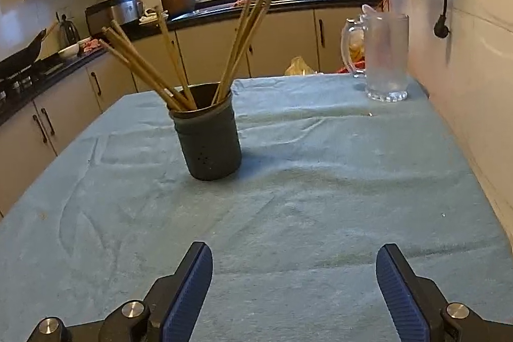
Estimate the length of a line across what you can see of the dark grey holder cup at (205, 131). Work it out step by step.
Actual span ≈ 7.1 cm
Opposite edges: (178, 136), (236, 127)
Span in the image = √((236 − 178)² + (136 − 127)²) = 59 px
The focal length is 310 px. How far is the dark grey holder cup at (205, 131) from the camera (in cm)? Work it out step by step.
Depth = focal length × actual span / span in the image = 310 × 7.1 / 59 = 37.3 cm
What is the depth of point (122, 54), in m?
0.29
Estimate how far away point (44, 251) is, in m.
0.29
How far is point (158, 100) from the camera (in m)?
0.64
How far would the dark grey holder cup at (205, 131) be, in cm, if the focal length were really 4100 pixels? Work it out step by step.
Depth = focal length × actual span / span in the image = 4100 × 7.1 / 59 = 493.4 cm
